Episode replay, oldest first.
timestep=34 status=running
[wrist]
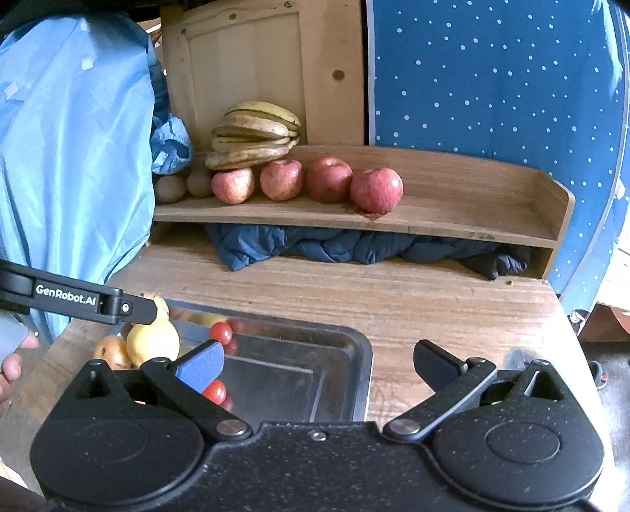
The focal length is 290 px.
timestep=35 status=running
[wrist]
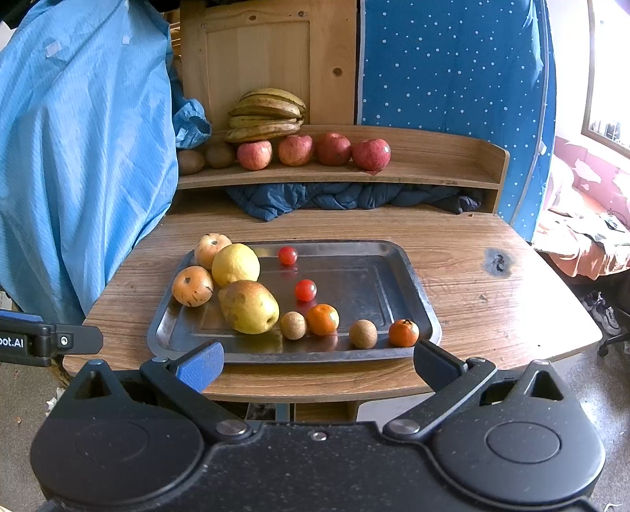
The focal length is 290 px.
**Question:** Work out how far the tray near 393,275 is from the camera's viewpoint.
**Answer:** 382 mm

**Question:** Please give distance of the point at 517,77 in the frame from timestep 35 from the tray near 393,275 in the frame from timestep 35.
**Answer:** 505 mm

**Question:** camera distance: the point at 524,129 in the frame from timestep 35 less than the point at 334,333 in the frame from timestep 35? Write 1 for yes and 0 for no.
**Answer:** 0

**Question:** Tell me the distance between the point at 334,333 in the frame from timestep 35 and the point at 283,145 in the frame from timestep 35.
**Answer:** 354 mm

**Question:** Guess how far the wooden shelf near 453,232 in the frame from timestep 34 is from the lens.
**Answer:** 338 mm

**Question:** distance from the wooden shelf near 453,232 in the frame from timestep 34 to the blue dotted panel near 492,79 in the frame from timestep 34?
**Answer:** 230 mm

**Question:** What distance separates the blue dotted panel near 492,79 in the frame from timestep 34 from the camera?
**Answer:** 282 mm

